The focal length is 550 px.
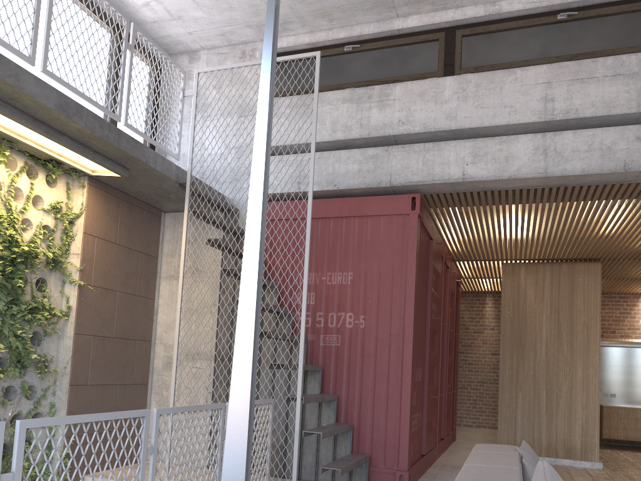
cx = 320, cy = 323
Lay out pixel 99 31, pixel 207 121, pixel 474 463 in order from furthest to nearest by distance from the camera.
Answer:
1. pixel 207 121
2. pixel 99 31
3. pixel 474 463

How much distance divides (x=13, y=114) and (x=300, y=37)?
11.6ft

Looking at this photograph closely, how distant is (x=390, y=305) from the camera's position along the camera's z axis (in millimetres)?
5809

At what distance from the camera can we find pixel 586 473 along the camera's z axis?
7.92 metres

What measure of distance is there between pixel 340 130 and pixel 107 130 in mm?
2539

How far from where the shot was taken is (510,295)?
9019mm

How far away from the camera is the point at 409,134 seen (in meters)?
5.81

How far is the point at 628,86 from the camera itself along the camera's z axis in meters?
5.12

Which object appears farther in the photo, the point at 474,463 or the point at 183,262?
the point at 183,262

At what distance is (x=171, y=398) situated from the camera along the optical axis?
529 cm

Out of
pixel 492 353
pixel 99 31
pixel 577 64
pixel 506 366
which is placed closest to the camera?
pixel 577 64

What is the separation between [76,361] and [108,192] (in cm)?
180

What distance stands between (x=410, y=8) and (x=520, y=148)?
1.94 metres

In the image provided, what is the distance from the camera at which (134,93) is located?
6.42 m

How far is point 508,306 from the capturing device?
355 inches

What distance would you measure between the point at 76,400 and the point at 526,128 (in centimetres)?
524

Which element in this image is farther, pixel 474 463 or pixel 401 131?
pixel 401 131

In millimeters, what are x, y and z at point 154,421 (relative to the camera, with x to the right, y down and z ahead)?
(-990, 585, 3283)

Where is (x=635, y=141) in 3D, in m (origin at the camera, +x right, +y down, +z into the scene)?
(2.90, -1.68, 5.06)

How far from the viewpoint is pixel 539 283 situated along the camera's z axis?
889cm

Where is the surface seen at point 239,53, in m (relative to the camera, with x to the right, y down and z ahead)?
(-0.97, -3.23, 6.59)

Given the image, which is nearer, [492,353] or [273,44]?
[273,44]

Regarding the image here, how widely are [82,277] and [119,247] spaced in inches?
25.3
